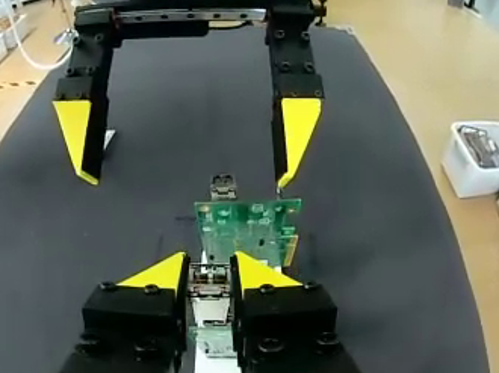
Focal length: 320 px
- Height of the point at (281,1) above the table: 24 centimeters
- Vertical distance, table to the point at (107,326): 22 centimeters
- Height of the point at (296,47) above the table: 22 centimeters
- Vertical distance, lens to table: 30 centimeters
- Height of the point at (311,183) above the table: 0 centimeters
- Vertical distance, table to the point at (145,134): 0 centimeters
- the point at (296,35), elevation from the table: 23 centimeters
